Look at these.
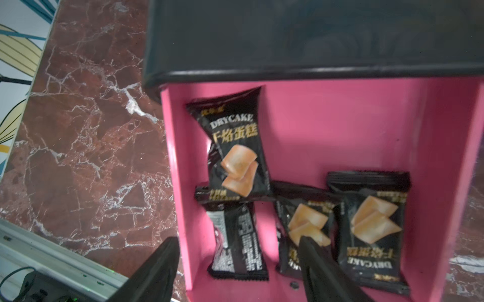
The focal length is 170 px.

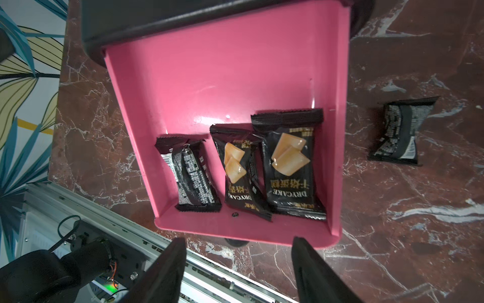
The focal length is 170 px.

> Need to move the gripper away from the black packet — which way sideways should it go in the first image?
Left.
